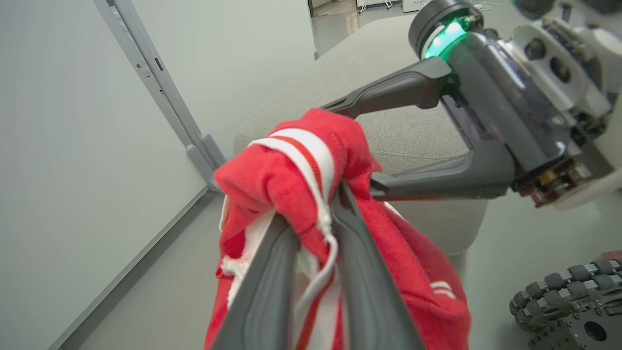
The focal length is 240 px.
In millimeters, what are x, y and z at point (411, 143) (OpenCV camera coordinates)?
(164, -40, 388)

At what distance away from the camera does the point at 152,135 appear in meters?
0.669

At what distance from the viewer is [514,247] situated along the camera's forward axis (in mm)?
515

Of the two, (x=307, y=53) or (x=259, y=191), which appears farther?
(x=307, y=53)

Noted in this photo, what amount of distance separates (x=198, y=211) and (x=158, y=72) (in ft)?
1.559

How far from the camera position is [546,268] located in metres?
0.463

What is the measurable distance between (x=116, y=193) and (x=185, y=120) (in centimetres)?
28.3

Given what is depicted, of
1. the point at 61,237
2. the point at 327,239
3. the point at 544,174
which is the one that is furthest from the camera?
the point at 61,237

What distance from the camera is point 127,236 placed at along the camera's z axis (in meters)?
0.638

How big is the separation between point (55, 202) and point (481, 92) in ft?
2.489

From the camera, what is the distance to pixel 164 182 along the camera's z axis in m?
0.717

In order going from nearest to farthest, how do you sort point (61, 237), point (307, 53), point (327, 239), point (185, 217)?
point (327, 239)
point (61, 237)
point (185, 217)
point (307, 53)

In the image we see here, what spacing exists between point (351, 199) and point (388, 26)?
1.033 metres

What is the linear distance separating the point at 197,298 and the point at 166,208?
29.0 cm

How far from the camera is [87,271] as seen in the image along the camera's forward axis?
0.559m

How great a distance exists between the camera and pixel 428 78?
4.67 inches

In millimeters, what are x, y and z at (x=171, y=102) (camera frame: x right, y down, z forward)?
(-419, -197, 707)

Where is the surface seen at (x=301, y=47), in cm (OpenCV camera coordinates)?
(-5.3, -65.5, 129.3)

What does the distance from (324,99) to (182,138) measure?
0.499m

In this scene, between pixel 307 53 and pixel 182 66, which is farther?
pixel 307 53

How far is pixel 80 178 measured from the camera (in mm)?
533

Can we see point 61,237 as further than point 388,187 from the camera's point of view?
Yes

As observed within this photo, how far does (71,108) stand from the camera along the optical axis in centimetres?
50.3
